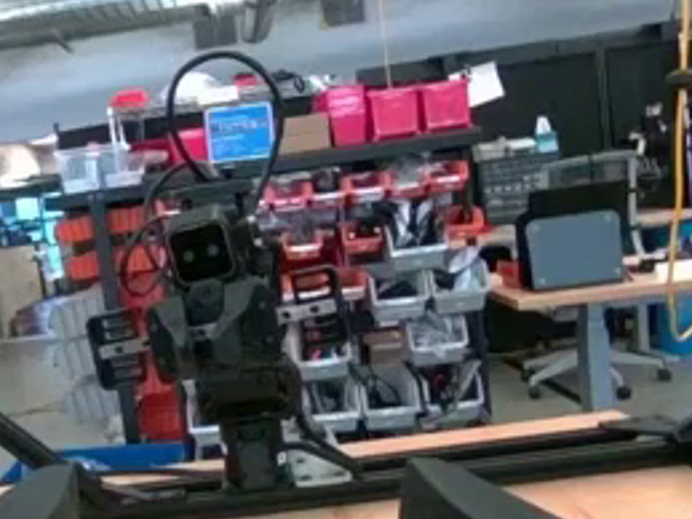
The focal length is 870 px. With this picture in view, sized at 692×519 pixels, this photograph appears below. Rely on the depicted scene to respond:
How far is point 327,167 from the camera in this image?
2.33 m

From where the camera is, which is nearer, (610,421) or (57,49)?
(610,421)

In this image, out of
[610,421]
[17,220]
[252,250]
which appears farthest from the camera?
[17,220]

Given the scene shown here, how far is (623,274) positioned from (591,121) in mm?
2622

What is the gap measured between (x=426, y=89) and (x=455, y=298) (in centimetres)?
53.7

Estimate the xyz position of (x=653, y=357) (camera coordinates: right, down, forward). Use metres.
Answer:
(1.327, 0.448, 4.203)

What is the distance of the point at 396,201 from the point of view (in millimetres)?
2352

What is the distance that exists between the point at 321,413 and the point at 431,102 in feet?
2.80

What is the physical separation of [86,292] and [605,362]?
1611mm

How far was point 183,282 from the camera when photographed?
62.9 centimetres

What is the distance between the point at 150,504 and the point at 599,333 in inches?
83.21

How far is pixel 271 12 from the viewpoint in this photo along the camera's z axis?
16.904ft

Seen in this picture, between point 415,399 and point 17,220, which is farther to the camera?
point 17,220

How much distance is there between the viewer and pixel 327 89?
233.0 cm

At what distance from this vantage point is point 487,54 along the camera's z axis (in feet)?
17.13

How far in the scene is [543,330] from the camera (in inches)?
169.33

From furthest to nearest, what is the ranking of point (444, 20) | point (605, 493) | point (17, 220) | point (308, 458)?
point (444, 20)
point (17, 220)
point (308, 458)
point (605, 493)

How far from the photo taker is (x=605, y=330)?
266.5cm

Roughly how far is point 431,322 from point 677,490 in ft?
5.31

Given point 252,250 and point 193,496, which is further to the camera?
point 193,496

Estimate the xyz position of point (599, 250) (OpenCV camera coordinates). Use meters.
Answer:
(0.640, -0.015, 2.468)

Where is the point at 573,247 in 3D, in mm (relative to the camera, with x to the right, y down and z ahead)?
(571, -23, 2455)

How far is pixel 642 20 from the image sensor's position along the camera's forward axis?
17.793ft
